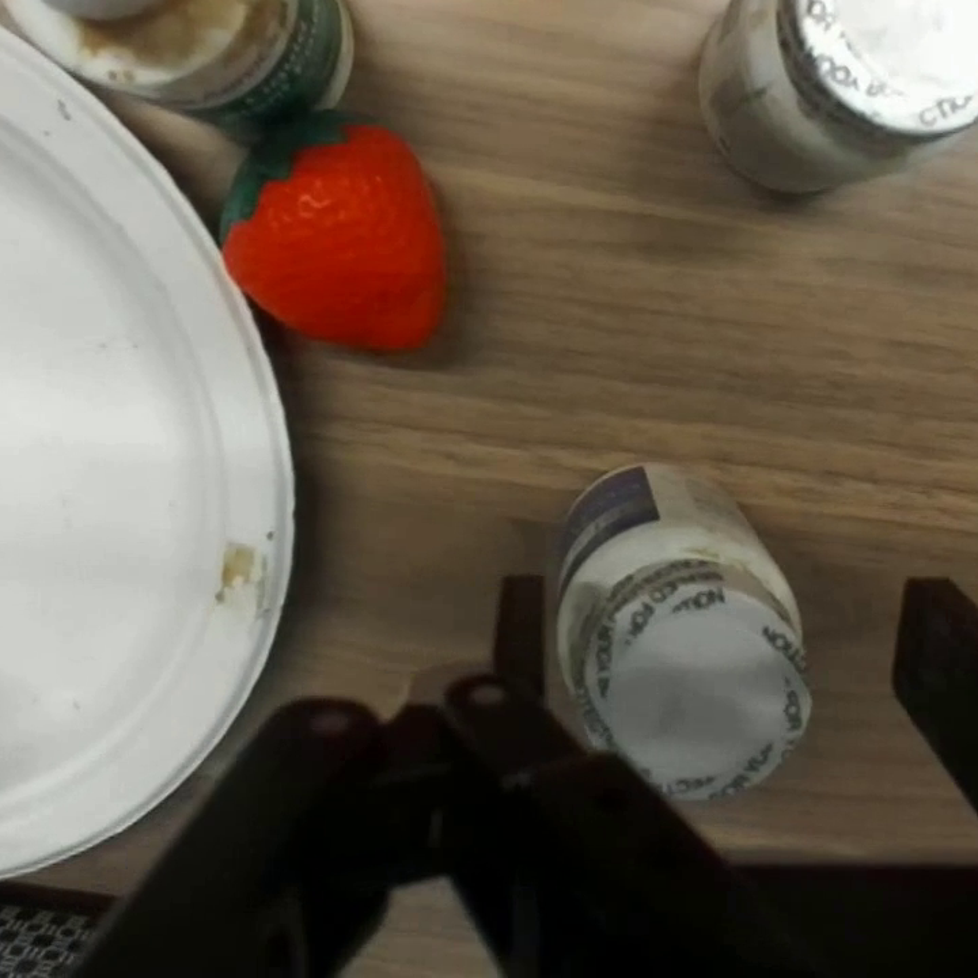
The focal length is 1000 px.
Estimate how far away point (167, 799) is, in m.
0.27
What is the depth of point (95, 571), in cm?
24.9
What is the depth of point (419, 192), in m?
0.20
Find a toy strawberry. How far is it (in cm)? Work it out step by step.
Pixel: (332, 235)
Edges: (225, 205), (443, 249)
Apparent size = sqrt((443 - 225)^2 + (249 - 205)^2) = 222 px
Physical size ≈ 4.3 cm
Depth = focal length * physical size / apparent size = 1000 * 4.3 / 222 = 19.4 cm
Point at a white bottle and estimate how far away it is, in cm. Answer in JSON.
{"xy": [677, 626], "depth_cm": 16.4}
